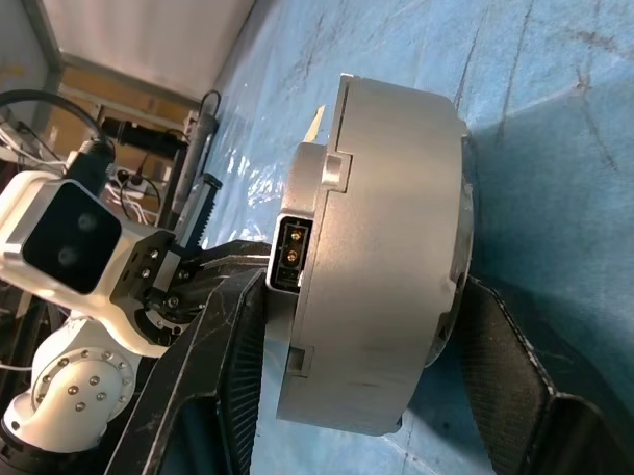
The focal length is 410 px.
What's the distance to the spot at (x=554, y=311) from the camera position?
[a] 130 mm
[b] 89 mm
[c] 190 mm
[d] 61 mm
b
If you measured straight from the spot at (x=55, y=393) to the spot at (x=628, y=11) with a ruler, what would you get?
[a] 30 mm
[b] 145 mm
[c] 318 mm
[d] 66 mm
c
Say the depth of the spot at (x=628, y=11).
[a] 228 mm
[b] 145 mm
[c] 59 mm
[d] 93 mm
d
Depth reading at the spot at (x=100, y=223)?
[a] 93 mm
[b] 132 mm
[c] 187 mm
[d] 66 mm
c
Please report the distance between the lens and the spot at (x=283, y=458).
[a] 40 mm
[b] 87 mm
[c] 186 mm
c
